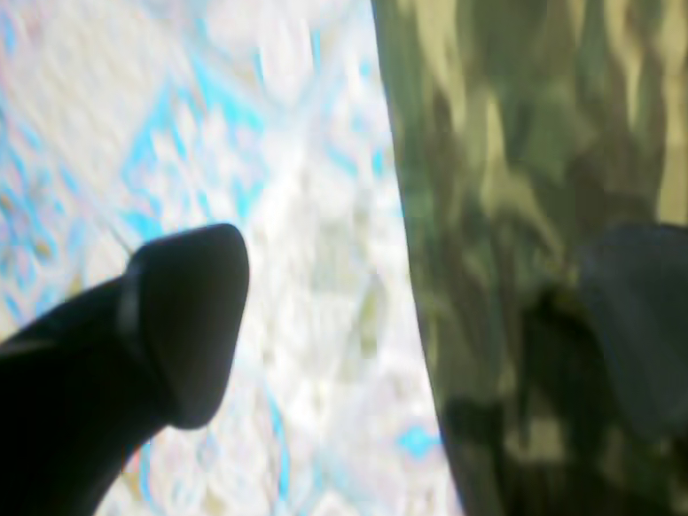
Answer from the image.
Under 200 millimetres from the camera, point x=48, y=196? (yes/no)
no
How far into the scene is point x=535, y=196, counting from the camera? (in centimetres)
Estimated at 16.5 centimetres.
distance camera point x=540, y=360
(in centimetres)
The depth is 15.6 centimetres.
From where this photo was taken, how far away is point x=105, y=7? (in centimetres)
Somewhere near 30.3 centimetres.
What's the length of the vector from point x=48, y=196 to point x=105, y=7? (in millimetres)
Roughly 109 millimetres in a straight line.
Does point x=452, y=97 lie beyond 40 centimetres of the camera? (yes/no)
no
